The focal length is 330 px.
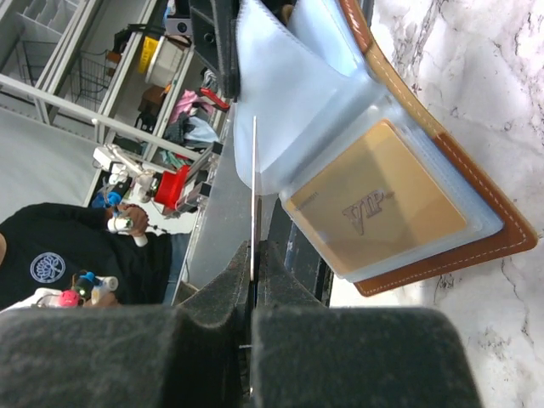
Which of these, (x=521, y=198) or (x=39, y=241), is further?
(x=39, y=241)

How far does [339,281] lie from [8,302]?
1072 mm

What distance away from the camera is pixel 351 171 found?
0.151 meters

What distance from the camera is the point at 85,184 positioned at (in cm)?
241.4

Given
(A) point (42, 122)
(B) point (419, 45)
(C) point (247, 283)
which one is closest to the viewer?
(C) point (247, 283)

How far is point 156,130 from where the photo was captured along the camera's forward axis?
205.2 cm

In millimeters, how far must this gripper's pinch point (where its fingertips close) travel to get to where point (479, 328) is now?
129

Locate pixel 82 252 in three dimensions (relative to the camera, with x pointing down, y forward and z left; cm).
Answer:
(14.5, 105.4, 61.5)

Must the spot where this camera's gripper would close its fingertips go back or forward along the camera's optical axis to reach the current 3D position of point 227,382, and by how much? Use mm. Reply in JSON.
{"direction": "back", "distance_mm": 89}

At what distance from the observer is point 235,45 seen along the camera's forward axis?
0.478 ft

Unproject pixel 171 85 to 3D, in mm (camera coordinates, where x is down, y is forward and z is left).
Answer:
(-785, 2149, 671)

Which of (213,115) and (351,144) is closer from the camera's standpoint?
(351,144)

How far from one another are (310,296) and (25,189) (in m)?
2.756

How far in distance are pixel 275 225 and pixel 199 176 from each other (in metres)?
0.599

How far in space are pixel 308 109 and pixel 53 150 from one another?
8.974 ft

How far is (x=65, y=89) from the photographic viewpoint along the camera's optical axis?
6.756ft

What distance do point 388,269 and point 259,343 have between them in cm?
14.3

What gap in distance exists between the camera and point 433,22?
0.293m

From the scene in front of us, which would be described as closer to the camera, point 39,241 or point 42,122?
point 39,241

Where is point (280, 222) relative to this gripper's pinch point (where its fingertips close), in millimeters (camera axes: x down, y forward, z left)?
(1, 279, -14)

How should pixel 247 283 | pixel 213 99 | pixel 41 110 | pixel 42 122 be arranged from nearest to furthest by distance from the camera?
pixel 247 283 < pixel 213 99 < pixel 41 110 < pixel 42 122

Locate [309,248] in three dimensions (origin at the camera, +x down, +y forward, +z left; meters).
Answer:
(0.045, 0.354, -0.037)

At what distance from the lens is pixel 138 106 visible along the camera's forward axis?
228.0cm

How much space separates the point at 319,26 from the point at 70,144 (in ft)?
8.918

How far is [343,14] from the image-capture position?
5.52 inches

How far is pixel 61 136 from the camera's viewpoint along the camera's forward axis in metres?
2.370

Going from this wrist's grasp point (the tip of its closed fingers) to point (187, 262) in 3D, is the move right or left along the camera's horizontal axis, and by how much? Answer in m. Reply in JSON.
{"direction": "left", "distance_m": 0.200}
